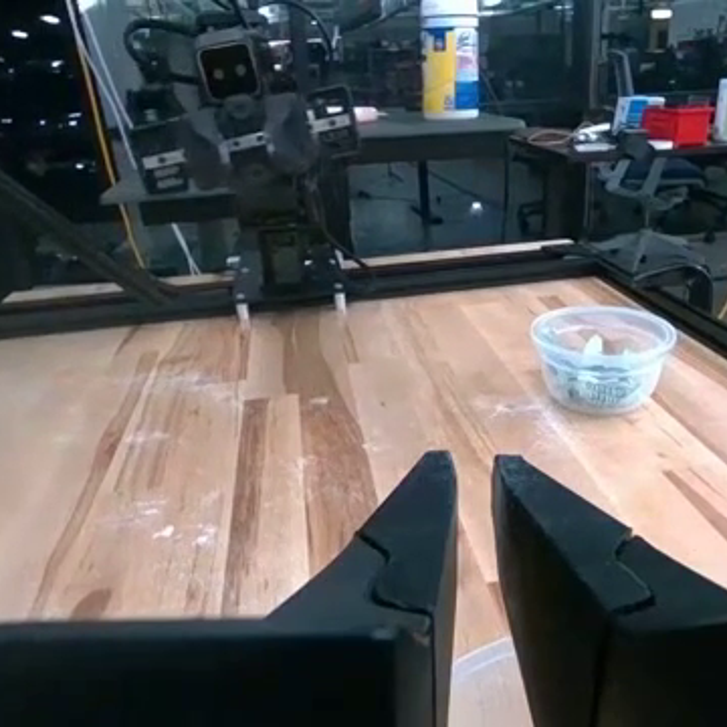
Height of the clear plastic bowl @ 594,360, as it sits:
4.8 cm.
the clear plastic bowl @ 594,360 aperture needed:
8.8 cm.
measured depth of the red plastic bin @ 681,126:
245.6 cm.
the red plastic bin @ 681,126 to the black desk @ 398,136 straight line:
167.5 cm.
